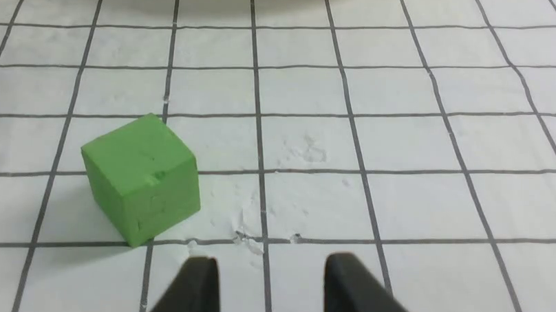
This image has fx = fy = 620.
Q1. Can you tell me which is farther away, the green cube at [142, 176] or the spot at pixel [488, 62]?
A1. the spot at pixel [488, 62]

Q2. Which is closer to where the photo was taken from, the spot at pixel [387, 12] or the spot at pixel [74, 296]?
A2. the spot at pixel [74, 296]

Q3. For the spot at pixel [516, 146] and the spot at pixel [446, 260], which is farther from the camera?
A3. the spot at pixel [516, 146]

